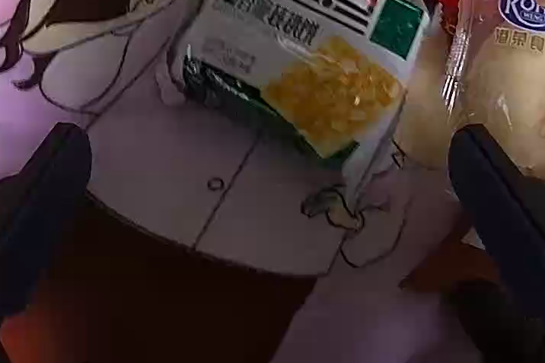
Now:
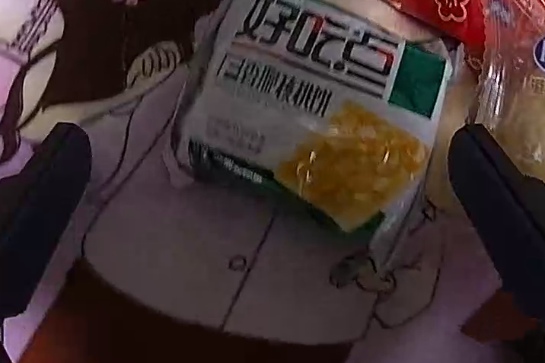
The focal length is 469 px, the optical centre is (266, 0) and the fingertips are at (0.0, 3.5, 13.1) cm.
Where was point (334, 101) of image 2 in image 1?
[321, 33]
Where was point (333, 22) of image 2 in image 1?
out of view
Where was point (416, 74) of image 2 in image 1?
[396, 18]
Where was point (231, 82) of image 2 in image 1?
[229, 7]
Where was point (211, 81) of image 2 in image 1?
[210, 6]
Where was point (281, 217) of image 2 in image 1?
[263, 140]
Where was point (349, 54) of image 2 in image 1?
out of view
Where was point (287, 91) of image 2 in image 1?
[278, 20]
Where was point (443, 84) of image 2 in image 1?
[419, 32]
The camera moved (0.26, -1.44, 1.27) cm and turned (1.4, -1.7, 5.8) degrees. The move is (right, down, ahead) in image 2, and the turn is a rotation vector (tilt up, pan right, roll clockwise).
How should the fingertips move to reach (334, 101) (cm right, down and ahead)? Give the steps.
Match in image 1: (321, 33)
Lens distortion: small
With the camera's turn undone = (321, 33) rotated by (-1.4, 1.7, -5.8) degrees = (339, 38)
Parallax in y = 38 - 101 = -63 px
Pixels from centre = 38 - 0 = 38 px
Depth = (focal length * move down - pixels from centre * move ahead) / parallax = (469 * (-1.44) - 38 * 1.27) / (-63) = (-675.36 - 48.26) / (-63) = -723.62 / (-63) = 11.5 cm
Right of the camera = (x - centre x) * depth / focal length = (334 - 266) * 11.5 / 469 = 1.7 cm
Down from the camera = (y - centre y) * depth / focal length = (101 - 0) * 11.5 / 469 = 2.5 cm
From the fingertips = (right, down, depth) - fingertips = (1.7, 2.5, 11.5) - (0.0, 3.5, 13.1) = (1.7, -1.0, -1.6) cm
Between the fingers? maybe
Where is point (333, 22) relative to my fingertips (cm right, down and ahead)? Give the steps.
Match in image 1: out of view, so can't triangulate
Depth: about 12.1 cm
Right of the camera = (x - centre x) * depth / focal length = (333 - 266) * 12.1 / 469 = 1.7 cm
Down from the camera = (y - centre y) * depth / focal length = (22 - 0) * 12.1 / 469 = 0.6 cm
From the fingertips = (right, down, depth) - fingertips = (1.7, 0.6, 12.1) - (0.0, 3.5, 13.1) = (1.7, -2.9, -1.0) cm
Between the fingers? no
